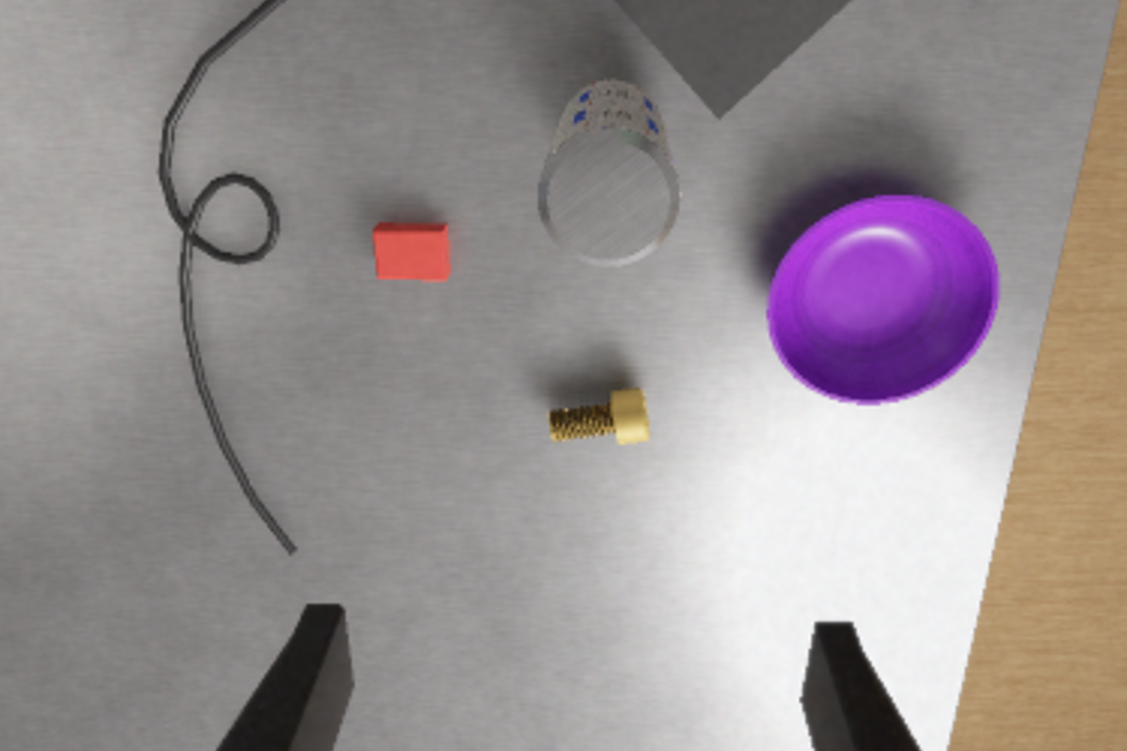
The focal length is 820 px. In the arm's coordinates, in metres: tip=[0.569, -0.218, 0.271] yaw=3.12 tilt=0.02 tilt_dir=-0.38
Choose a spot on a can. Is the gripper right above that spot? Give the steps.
Can: pixel (608, 178)
Where the gripper would land: (603, 215)
Gap right in the image ≈ 0.002 m
Gap up in the image ≈ 0.014 m
Image right, in the arm's axes = (cos(yaw), sin(yaw)) = (cos(3.12), sin(3.12)) = (-1.000, 0.022)
Image up, in the arm's axes = (-sin(yaw), cos(yaw)) = (-0.022, -1.000)
Move = gap right × image right + gap up × image up = 0.002 × (-1.000, 0.022) + 0.014 × (-0.022, -1.000) = (-0.002, -0.014) m
Goal = tip + move = (0.569, -0.218) + (-0.002, -0.014) = (0.567, -0.232) m
Length of the move = √((-0.002)² + (-0.014)²) = 0.014 m
Lined up (within 0.02 m)? 0.014 < 0.02, so yes
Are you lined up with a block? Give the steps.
Block: pixel (410, 250)
Where the gripper would land: (603, 215)
Gap right in the image ≈ -0.104 m
Gap up in the image ≈ -0.058 m
Image right, in the arm's axes = (cos(yaw), sin(yaw)) = (cos(3.12), sin(3.12)) = (-1.000, 0.022)
Image up, in the arm's axes = (-sin(yaw), cos(yaw)) = (-0.022, -1.000)
Move = gap right × image right + gap up × image up = -0.104 × (-1.000, 0.022) + (-0.058) × (-0.022, -1.000) = (0.105, 0.056) m
Goal = tip + move = (0.569, -0.218) + (0.105, 0.056) = (0.674, -0.162) m
Length of the move = √(0.105² + 0.056²) = 0.119 m
Lined up (within 0.02 m)? 0.119 ≥ 0.02, so no
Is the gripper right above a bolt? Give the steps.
Bolt: pixel (605, 419)
Where the gripper would land: (603, 215)
Gap right in the image ≈ 0.004 m
Gap up in the image ≈ -0.153 m
Image right, in the arm's axes = (cos(yaw), sin(yaw)) = (cos(3.12), sin(3.12)) = (-1.000, 0.022)
Image up, in the arm's axes = (-sin(yaw), cos(yaw)) = (-0.022, -1.000)
Move = gap right × image right + gap up × image up = 0.004 × (-1.000, 0.022) + (-0.153) × (-0.022, -1.000) = (-0.001, 0.153) m
Goal = tip + move = (0.569, -0.218) + (-0.001, 0.153) = (0.568, -0.065) m
Length of the move = √((-0.001)² + 0.153²) = 0.153 m
Lined up (within 0.02 m)? 0.153 ≥ 0.02, so no
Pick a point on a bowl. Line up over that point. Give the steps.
Bowl: pixel (882, 298)
Where the gripper would land: (603, 215)
Gap right in the image ≈ 0.154 m
Gap up in the image ≈ -0.080 m
Image right, in the arm's axes = (cos(yaw), sin(yaw)) = (cos(3.12), sin(3.12)) = (-1.000, 0.022)
Image up, in the arm's axes = (-sin(yaw), cos(yaw)) = (-0.022, -1.000)
Move = gap right × image right + gap up × image up = 0.154 × (-1.000, 0.022) + (-0.080) × (-0.022, -1.000) = (-0.152, 0.083) m
Goal = tip + move = (0.569, -0.218) + (-0.152, 0.083) = (0.417, -0.135) m
Length of the move = √((-0.152)² + 0.083²) = 0.173 m
Lined up to begin with (within 0.02 m)? 0.173 ≥ 0.02, so no
